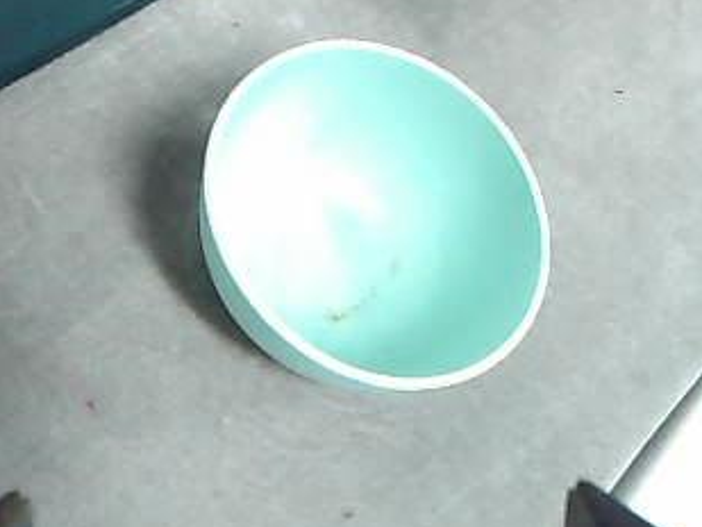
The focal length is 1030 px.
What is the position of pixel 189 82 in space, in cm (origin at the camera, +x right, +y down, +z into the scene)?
(-6.0, -6.7, 38.1)

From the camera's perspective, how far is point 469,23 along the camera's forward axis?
0.45m

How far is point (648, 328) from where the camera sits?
42.8cm

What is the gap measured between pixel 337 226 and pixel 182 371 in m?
0.09

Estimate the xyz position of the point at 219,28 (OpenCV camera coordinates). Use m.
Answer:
(-0.051, -0.091, 0.396)

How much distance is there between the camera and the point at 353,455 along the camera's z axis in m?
0.35

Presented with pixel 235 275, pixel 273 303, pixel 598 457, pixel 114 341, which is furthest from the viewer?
pixel 598 457

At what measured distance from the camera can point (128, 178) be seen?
356 millimetres

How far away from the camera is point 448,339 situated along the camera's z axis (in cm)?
35.7

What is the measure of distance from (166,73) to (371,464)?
6.30 inches

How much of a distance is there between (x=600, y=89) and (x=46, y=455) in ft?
0.96

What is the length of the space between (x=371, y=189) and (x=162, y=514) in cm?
14.9

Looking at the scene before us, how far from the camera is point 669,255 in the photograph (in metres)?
0.45

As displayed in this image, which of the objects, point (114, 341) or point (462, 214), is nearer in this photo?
point (114, 341)

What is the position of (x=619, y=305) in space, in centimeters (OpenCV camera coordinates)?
(10.9, 1.7, 42.7)

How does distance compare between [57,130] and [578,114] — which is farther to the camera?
[578,114]

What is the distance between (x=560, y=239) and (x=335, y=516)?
0.512ft

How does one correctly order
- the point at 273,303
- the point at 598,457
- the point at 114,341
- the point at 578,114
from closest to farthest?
the point at 114,341
the point at 273,303
the point at 598,457
the point at 578,114

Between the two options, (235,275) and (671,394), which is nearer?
(235,275)

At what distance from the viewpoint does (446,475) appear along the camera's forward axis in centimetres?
36.5

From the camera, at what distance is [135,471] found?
320 mm

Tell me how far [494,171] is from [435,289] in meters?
0.05

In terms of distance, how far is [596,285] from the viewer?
1.397 feet
